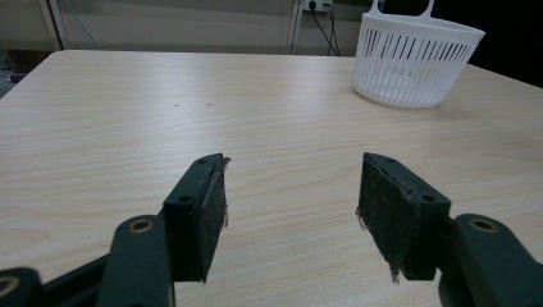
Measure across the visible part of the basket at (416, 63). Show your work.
Real span ≈ 13.5 cm
Edge pixels: (360, 25), (453, 82)
Apparent span = sqrt((453 - 360)^2 + (82 - 25)^2) = 109 px
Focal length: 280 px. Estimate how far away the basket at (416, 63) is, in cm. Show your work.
Depth = focal length * real span / apparent span = 280 * 13.5 / 109 = 34.7 cm
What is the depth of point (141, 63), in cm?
38.8
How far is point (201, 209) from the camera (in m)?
0.074
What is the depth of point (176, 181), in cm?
19.4
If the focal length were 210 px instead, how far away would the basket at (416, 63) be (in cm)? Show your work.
Depth = focal length * real span / apparent span = 210 * 13.5 / 109 = 26.0 cm
